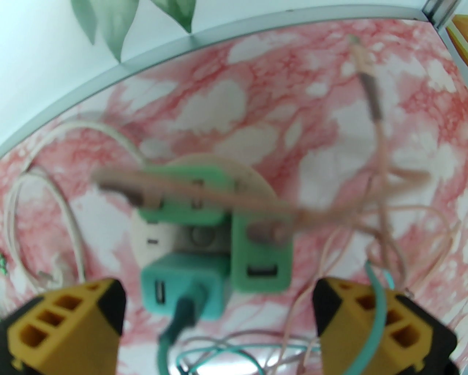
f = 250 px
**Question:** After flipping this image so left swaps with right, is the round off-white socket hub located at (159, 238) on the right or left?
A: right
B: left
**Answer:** A

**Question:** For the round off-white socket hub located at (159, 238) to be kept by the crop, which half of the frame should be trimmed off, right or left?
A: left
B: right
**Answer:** B

